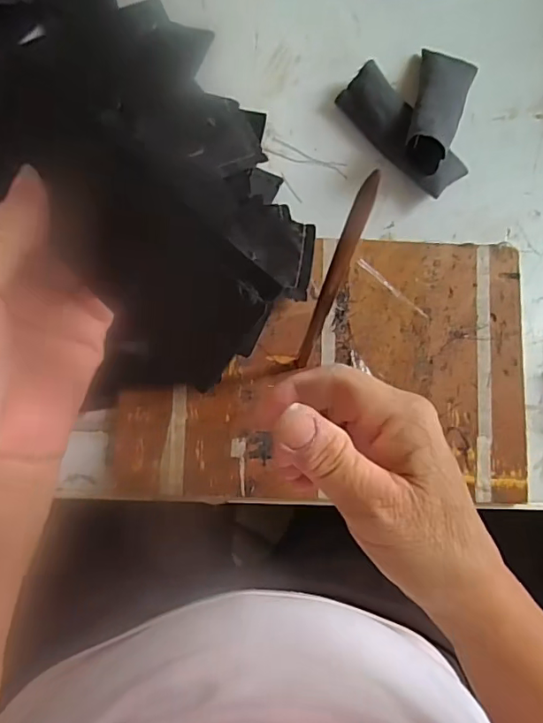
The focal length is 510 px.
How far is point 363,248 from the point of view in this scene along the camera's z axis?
1.187 ft

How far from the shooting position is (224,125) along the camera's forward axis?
350 millimetres

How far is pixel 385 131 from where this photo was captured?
0.370 metres

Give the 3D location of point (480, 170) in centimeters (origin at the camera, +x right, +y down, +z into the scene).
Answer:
(15.5, -14.2, 38.2)

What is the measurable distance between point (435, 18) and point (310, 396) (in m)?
0.363

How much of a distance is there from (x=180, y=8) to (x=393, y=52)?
0.167m

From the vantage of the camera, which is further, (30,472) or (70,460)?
(70,460)

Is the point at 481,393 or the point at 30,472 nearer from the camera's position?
the point at 30,472

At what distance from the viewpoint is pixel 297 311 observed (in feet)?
1.140

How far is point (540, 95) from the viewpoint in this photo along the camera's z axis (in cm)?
39.5

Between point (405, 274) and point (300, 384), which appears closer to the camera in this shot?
point (300, 384)

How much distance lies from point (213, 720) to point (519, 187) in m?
0.399

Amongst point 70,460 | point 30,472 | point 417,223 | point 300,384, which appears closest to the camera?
point 30,472

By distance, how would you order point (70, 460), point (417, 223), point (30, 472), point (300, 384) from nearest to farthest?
point (30, 472) < point (300, 384) < point (70, 460) < point (417, 223)

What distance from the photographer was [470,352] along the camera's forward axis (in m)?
0.351

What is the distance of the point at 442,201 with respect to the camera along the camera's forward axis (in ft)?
1.238

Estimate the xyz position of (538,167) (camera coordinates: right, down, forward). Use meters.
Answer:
(0.200, -0.146, 0.385)

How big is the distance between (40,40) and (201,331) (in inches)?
10.25

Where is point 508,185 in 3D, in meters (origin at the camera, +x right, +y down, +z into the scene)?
(0.176, -0.131, 0.383)

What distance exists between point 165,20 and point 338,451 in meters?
0.370

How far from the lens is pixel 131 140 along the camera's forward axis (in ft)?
1.109

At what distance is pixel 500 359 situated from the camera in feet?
1.154

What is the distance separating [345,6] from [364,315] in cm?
24.9
